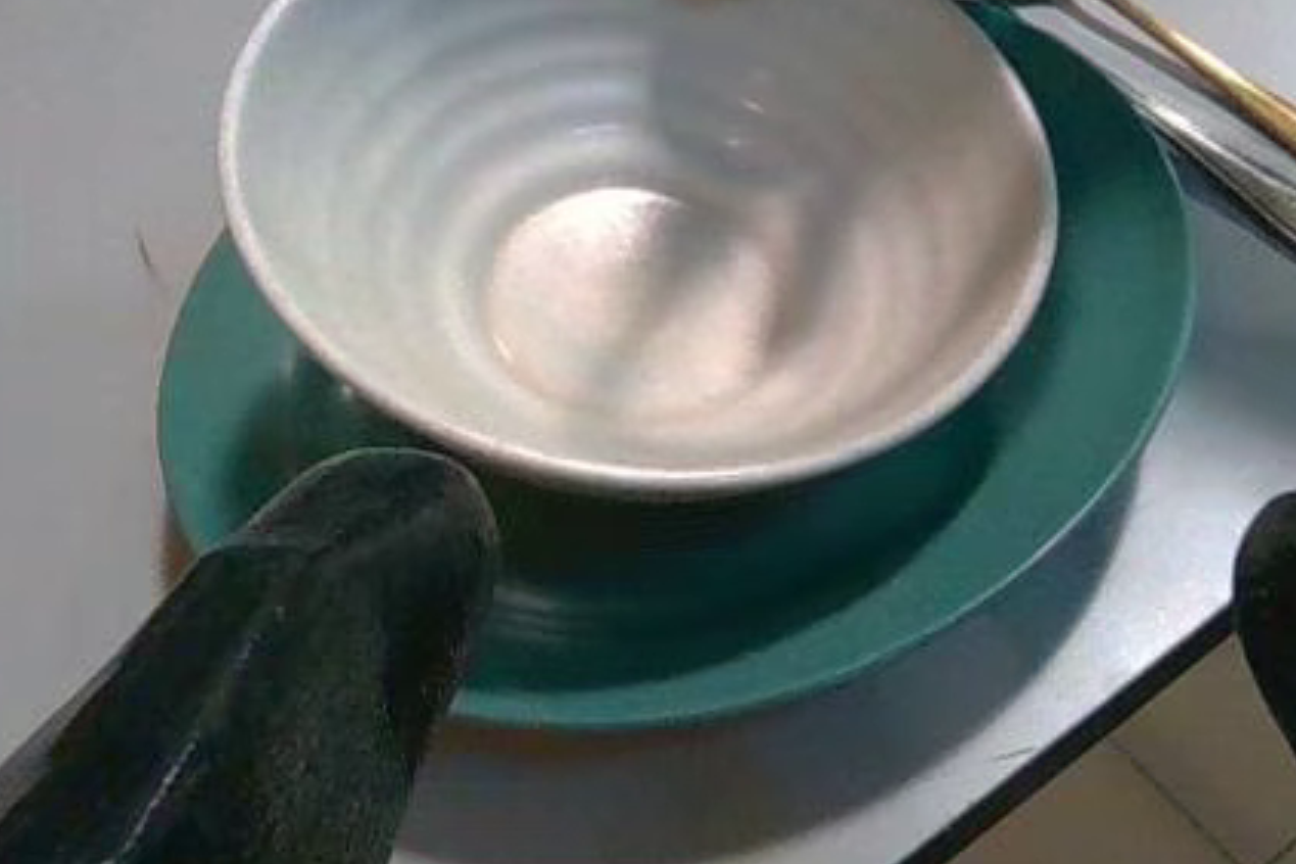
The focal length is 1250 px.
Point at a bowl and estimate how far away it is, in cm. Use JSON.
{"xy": [626, 228], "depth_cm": 29.2}
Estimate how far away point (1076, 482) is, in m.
0.23
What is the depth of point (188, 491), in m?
0.25
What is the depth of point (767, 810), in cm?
21.6
